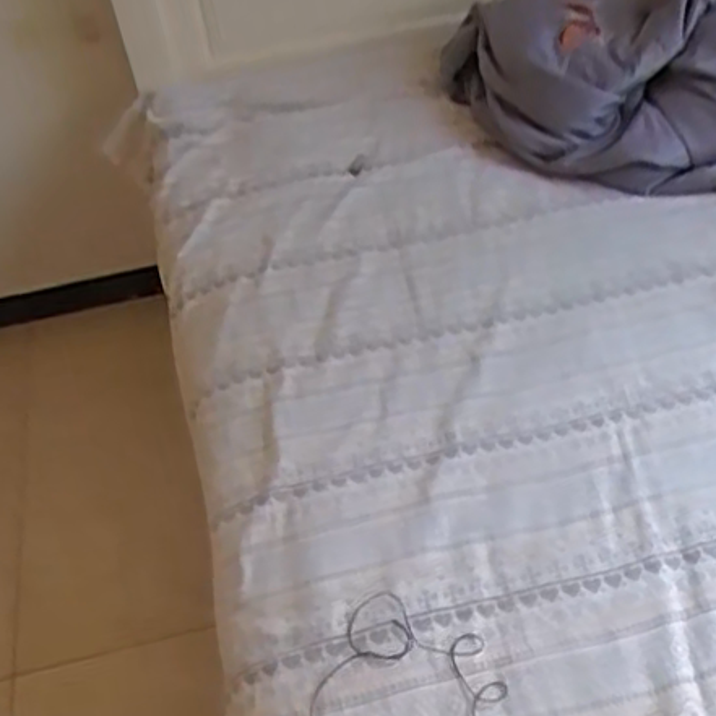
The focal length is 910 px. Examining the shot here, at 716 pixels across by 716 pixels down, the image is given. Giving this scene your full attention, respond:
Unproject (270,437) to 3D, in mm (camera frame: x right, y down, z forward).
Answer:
(-113, 103, 1176)

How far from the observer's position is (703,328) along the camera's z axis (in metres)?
1.255

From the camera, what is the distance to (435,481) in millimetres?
1109

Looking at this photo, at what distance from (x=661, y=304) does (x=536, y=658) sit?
1.959 feet

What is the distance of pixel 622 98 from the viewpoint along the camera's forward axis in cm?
152.6

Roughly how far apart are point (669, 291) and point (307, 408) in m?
0.552

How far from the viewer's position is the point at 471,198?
1.502m

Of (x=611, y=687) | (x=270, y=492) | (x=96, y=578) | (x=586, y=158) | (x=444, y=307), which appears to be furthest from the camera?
(x=96, y=578)

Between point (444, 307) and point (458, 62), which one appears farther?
point (458, 62)

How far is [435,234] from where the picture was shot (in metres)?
1.447

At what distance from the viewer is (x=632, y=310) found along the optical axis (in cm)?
129.9

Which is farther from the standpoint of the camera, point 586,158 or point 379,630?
point 586,158

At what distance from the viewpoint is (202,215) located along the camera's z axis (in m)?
1.528

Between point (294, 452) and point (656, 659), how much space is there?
19.62 inches

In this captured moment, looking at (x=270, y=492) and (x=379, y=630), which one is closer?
(x=379, y=630)

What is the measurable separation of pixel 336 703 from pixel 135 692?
629 mm

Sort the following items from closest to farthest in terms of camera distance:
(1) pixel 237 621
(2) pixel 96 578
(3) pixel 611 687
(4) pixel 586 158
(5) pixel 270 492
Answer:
(3) pixel 611 687
(1) pixel 237 621
(5) pixel 270 492
(4) pixel 586 158
(2) pixel 96 578

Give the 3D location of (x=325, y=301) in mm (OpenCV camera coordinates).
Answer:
(-48, -84, 1389)

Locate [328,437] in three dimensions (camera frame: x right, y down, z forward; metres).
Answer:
(-0.037, 0.103, 1.167)

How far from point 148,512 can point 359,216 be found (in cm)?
76.1

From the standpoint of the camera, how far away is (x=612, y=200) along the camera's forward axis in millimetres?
1487

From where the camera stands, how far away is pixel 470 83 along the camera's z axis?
5.561 ft

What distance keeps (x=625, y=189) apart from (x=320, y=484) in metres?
0.757
